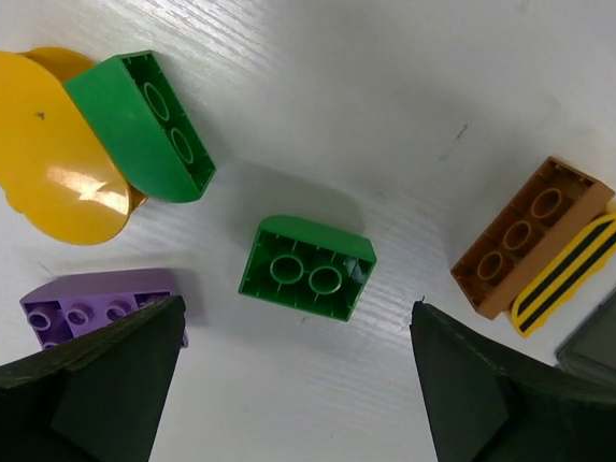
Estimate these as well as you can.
In the camera view, is neither 'the gripper is right of the orange-brown brick at (527, 249)' nor 'the orange-brown brick at (527, 249) is left of the gripper' false?
no
Switching this landscape shot to portrait by rotating it 90 degrees to the right, is the purple brick at (86, 306) below or above the orange-brown brick at (527, 249)?
above
If this camera image were flipped horizontally once, which side of the striped yellow tile at (575, 269) would the glossy green brick at (306, 269) be on: left or right?
right
Does dragging the striped yellow tile at (575, 269) rightward take it away from the middle of the image?
yes
